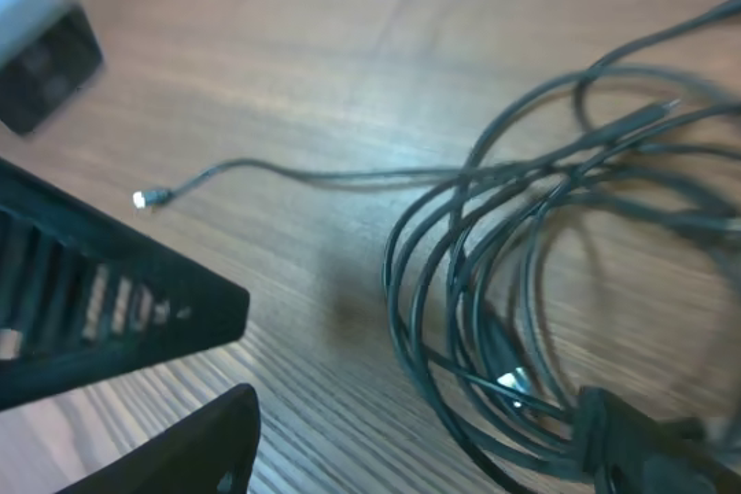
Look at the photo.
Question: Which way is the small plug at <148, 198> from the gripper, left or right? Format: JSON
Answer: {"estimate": "left"}

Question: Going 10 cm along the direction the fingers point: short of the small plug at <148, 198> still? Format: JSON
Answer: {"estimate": true}

